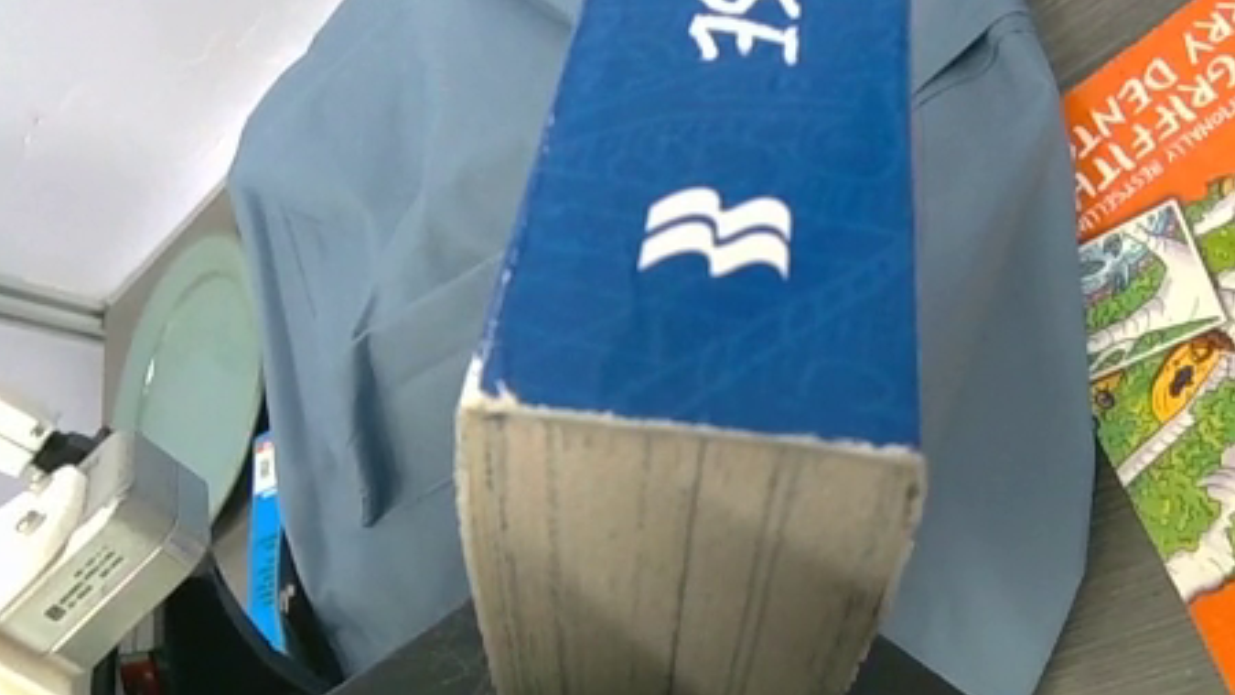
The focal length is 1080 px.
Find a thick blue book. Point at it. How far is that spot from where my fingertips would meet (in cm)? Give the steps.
Where the fingertips would meet: pixel (664, 560), depth ≈ 14.9 cm
Thick blue book: pixel (690, 473), depth ≈ 5.9 cm
Forward = object depth − fingertip depth = 5.9 − 14.9 = -9.0 cm
Right of the fingertips ≈ 0.3 cm
Down from the fingertips ≈ -1.6 cm
Straight-line distance = √(forward² + right² + down²) = √((-9.0)² + 0.3² + (-1.6)²) = 9.1 cm
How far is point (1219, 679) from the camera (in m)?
0.281
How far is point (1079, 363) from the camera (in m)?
0.290
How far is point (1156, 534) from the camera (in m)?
0.273
